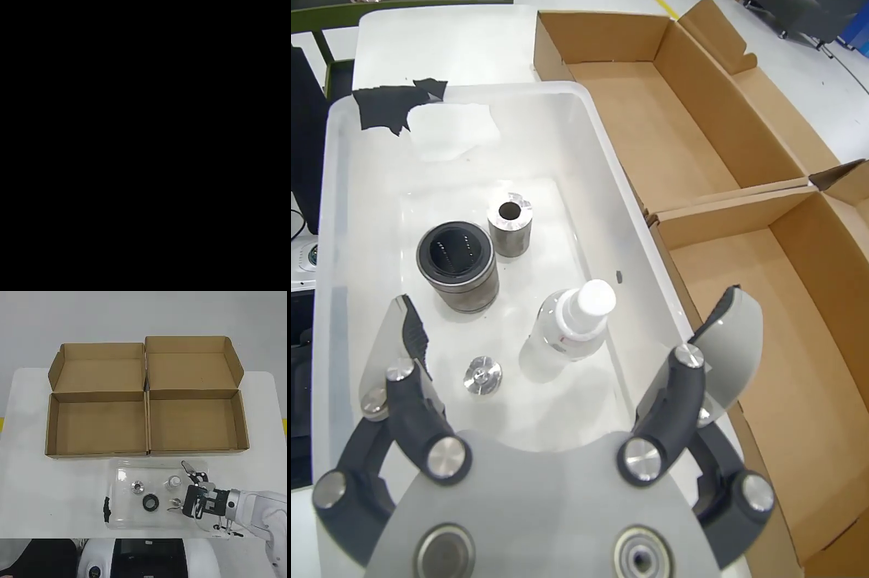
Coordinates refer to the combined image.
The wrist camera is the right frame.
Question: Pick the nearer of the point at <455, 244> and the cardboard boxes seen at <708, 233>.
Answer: The point at <455, 244>

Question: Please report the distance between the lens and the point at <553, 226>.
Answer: 0.272 m

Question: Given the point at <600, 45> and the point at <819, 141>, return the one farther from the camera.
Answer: The point at <819, 141>

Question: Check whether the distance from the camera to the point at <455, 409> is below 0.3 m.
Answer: Yes

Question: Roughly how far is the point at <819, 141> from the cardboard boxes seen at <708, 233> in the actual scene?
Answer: 0.367 m

